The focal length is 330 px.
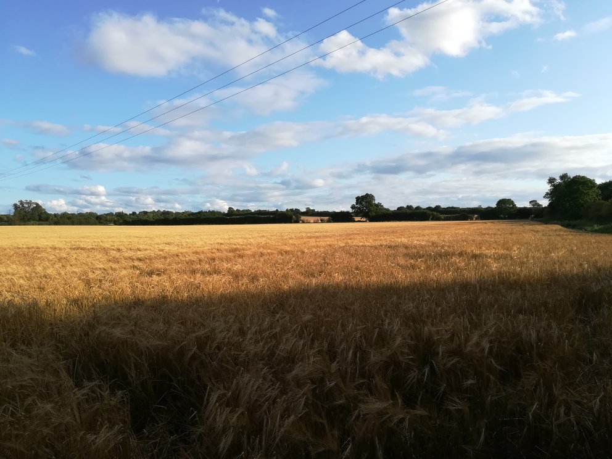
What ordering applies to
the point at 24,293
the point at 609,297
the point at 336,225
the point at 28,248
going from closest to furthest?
1. the point at 609,297
2. the point at 24,293
3. the point at 28,248
4. the point at 336,225

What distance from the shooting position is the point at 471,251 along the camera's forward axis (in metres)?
12.2

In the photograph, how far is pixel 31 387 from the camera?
7.93 ft

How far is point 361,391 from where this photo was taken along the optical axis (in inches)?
85.7

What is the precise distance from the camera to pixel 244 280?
21.1ft

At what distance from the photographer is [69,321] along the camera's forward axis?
12.6 feet

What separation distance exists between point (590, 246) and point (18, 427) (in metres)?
18.7

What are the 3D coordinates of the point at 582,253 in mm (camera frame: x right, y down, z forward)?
(9319, 821, 11164)

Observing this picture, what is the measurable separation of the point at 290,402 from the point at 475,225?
65068 mm

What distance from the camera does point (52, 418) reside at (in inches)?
74.3

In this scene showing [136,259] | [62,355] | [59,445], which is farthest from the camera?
[136,259]

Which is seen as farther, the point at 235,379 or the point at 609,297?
the point at 609,297

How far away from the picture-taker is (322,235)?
99.8 feet

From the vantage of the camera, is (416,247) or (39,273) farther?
(416,247)

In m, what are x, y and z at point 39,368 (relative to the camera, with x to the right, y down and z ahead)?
(-2.07, 1.08, 2.58)

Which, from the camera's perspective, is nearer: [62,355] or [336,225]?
[62,355]

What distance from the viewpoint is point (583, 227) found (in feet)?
153

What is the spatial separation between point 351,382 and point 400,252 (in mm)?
10542

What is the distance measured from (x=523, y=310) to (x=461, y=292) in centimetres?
109

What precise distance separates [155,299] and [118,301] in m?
0.51

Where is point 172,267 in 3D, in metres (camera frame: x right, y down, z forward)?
(-3.58, 1.02, 8.88)

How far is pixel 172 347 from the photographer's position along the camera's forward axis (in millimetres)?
2867

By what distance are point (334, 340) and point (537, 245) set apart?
51.2 ft
